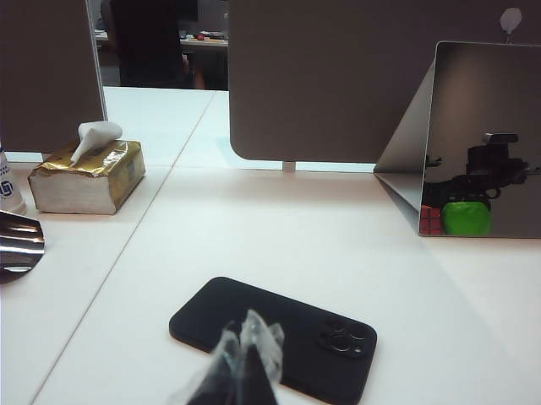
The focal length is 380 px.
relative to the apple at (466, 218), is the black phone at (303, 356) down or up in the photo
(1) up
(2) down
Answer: 2
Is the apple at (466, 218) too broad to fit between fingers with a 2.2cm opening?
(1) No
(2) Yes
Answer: 2
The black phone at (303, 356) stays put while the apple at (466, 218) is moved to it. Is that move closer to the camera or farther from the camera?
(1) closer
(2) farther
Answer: 1
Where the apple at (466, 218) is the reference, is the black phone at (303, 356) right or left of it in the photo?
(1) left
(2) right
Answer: 1
